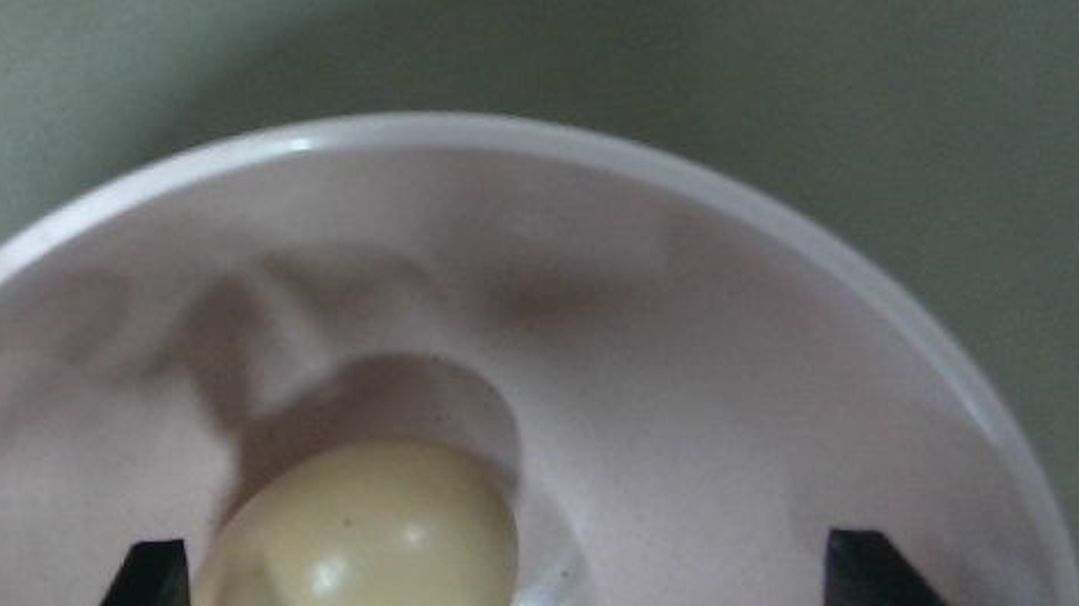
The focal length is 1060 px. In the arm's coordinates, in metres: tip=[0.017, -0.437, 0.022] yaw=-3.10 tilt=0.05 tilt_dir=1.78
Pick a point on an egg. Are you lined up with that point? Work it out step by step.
Egg: pixel (352, 595)
Going straight down, the gripper lands at: (499, 567)
Offset right in the picture ≈ -0.022 m
Offset up in the picture ≈ 0.001 m
Picture right, in the arm's axes = (cos(yaw), sin(yaw)) = (cos(-3.10), sin(-3.10)) = (-0.999, -0.042)
Picture up, in the arm's axes = (-sin(yaw), cos(yaw)) = (0.042, -0.999)
Move = offset right * picture right + offset up * picture up = -0.022 * (-0.999, -0.042) + 0.001 * (0.042, -0.999) = (0.022, 0.000) m
New position = tip + move = (0.017, -0.437) + (0.022, 0.000) = (0.039, -0.437) m
Distance to move = sqrt(0.022^2 + 0.000^2) = 0.022 m
Lined up (within 0.02 m)? 0.022 >= 0.02, so no
